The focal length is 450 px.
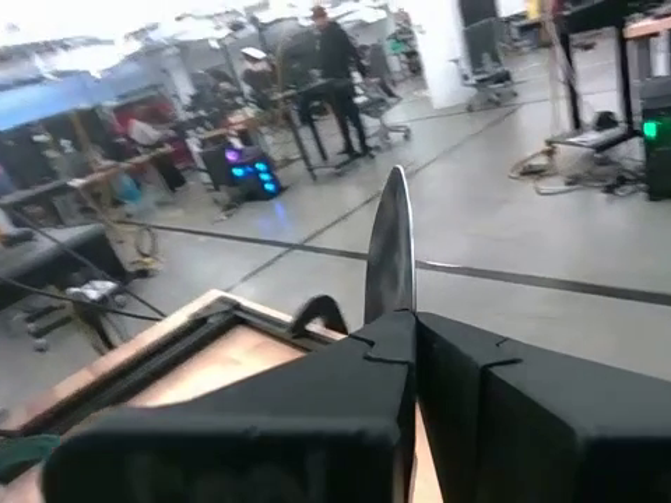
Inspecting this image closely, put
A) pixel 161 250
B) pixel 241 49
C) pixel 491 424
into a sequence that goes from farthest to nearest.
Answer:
pixel 241 49 → pixel 161 250 → pixel 491 424

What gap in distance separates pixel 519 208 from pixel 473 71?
8.605 ft

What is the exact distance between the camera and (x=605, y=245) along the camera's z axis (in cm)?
203.1

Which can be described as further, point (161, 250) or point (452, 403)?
point (161, 250)

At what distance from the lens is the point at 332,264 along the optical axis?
2879 millimetres

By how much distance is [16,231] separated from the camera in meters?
1.083

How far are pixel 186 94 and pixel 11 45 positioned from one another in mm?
1508

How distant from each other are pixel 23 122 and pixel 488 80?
456.3 cm

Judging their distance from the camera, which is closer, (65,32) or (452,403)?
(452,403)

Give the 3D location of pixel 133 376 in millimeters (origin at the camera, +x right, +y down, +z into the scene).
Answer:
(-255, 159, 598)

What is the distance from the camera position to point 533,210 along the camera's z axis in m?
2.581

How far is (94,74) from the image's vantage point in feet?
15.492

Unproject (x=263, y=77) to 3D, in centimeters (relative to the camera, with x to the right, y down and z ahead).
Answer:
(-72.2, -177.4, 471.8)

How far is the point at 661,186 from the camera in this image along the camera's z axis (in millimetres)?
2157

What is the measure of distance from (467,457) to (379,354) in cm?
2.2

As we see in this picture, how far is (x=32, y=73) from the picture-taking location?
447.6cm

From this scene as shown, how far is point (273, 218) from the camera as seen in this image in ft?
13.549

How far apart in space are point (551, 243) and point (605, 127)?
126.3cm

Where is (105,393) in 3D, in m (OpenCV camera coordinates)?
(-0.284, 0.177, 0.587)

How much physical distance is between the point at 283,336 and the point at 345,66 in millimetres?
4336

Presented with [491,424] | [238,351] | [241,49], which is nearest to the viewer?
[491,424]

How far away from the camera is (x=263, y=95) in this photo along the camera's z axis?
15.687 ft

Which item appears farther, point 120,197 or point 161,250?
point 120,197
